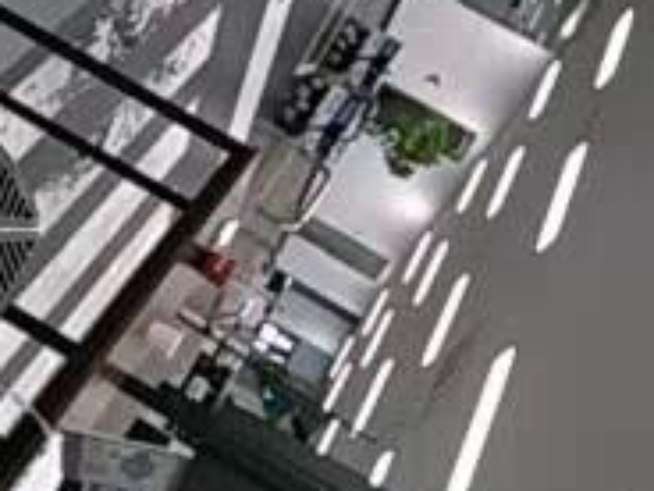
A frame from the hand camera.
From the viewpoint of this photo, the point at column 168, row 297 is six feet away.
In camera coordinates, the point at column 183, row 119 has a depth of six feet.
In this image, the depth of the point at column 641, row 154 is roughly eighteen feet.
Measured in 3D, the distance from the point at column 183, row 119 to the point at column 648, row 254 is eleven feet.
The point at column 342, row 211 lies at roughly thirty-three feet from the camera.
